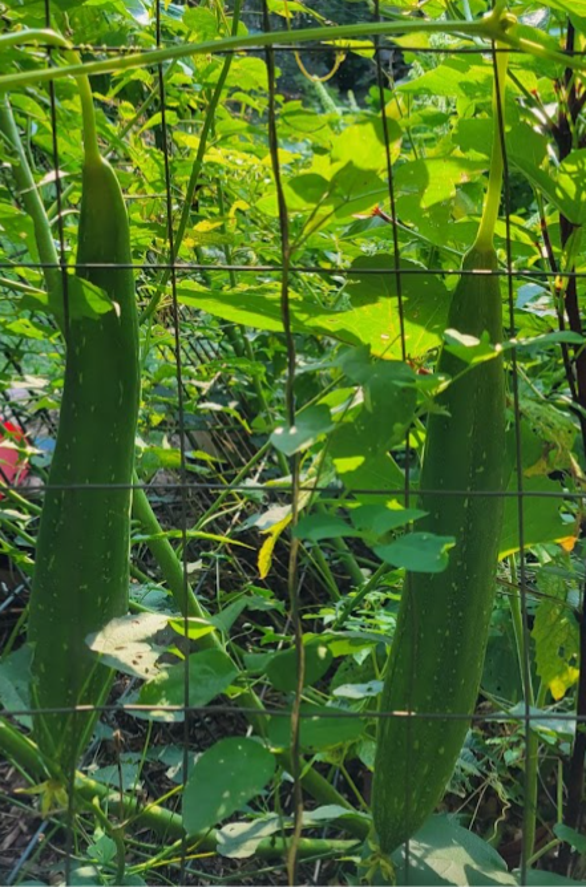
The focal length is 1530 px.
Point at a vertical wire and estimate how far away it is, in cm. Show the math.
Location: (518, 481)
Opposite edges: (492, 49), (525, 886)
Size in pixels = √((525 - 492)² + (886 - 49)²) = 838 px
Physical size ≈ 41.2 cm
Depth = focal length × physical size / size in pixels = 1530 × 41.2 / 838 = 75.2 cm
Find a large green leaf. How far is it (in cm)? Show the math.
Location: (351, 322)
Opposite edges: (178, 298), (447, 311)
Size in pixels = √((447 - 178)² + (311 - 298)²) = 269 px
Physical size ≈ 13.1 cm
Depth = focal length × physical size / size in pixels = 1530 × 13.1 / 269 = 74.5 cm
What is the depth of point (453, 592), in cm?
70.1
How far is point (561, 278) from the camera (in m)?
0.799
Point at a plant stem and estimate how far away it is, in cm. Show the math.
Location: (215, 643)
Opposite edges: (133, 481), (359, 837)
Size in pixels = √((359 - 133)² + (837 - 481)²) = 422 px
Physical size ≈ 25.0 cm
Depth = focal length × physical size / size in pixels = 1530 × 25.0 / 422 = 90.6 cm
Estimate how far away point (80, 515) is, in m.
0.706
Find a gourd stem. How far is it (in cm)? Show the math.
Location: (496, 158)
Opposite edges: (485, 248), (501, 47)
Size in pixels = √((501 - 485)² + (248 - 47)²) = 202 px
Physical size ≈ 9.2 cm
Depth = focal length × physical size / size in pixels = 1530 × 9.2 / 202 = 69.7 cm
